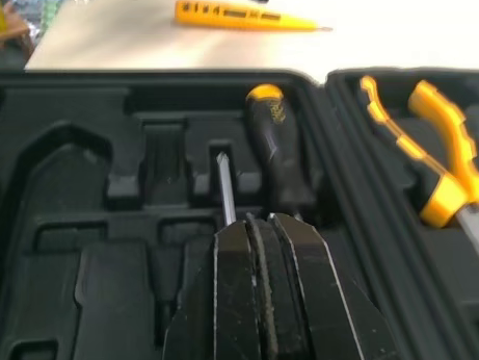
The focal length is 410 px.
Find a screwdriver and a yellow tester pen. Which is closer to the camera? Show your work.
Screwdriver: at (270, 116), depth: about 20.1 cm
Yellow tester pen: at (198, 13), depth: about 32.0 cm
Comparison: 20.1 < 32.0
Closer to the camera: screwdriver
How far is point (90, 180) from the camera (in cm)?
18.7
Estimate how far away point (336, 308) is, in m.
0.064
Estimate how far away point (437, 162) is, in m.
0.189
